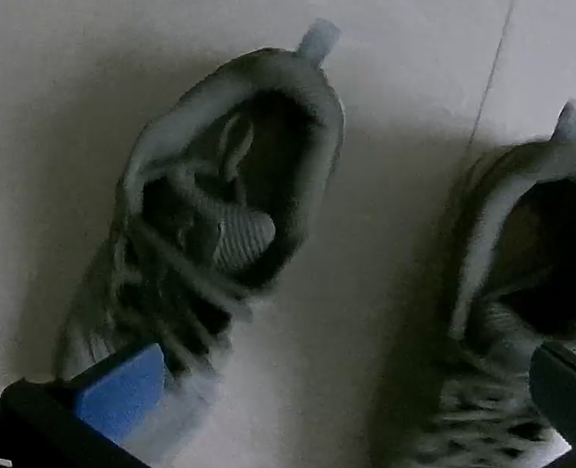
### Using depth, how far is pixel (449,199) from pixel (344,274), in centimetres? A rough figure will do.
Roughly 9cm.

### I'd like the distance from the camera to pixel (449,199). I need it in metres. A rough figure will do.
The depth is 0.38m.

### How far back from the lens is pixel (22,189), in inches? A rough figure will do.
I'd estimate 16in.

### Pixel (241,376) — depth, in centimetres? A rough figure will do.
I'd estimate 37cm.

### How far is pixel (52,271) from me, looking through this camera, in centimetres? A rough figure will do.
It's about 39cm away.

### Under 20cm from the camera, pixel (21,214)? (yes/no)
No

